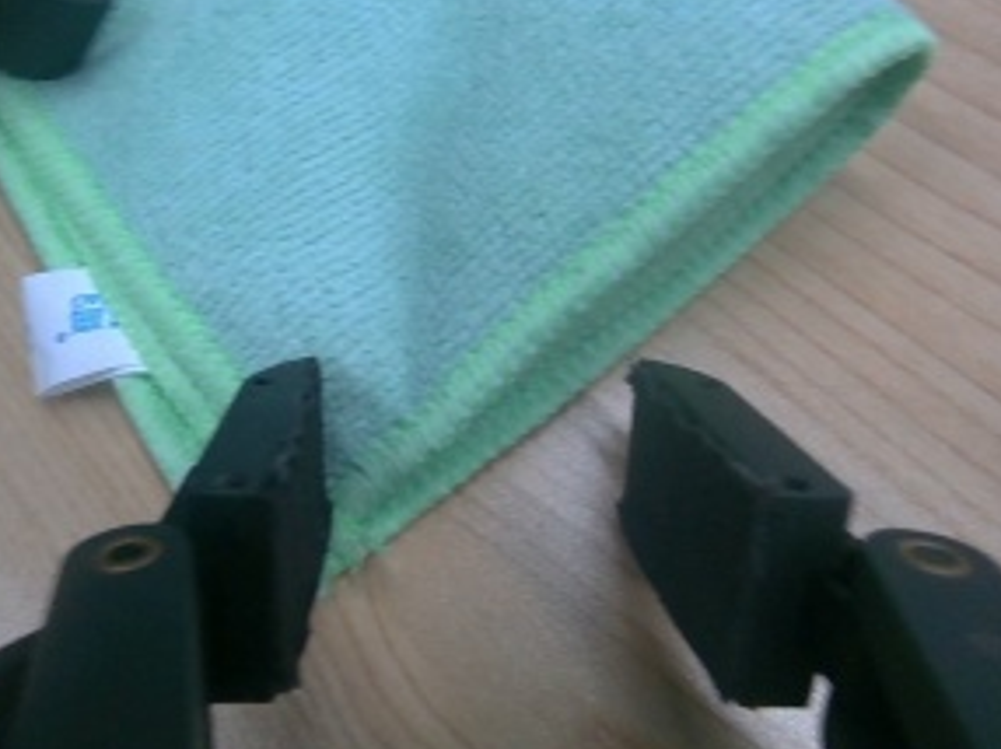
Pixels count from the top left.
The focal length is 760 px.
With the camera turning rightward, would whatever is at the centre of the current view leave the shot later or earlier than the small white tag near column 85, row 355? Later.
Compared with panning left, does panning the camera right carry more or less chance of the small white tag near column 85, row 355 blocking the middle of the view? Less.
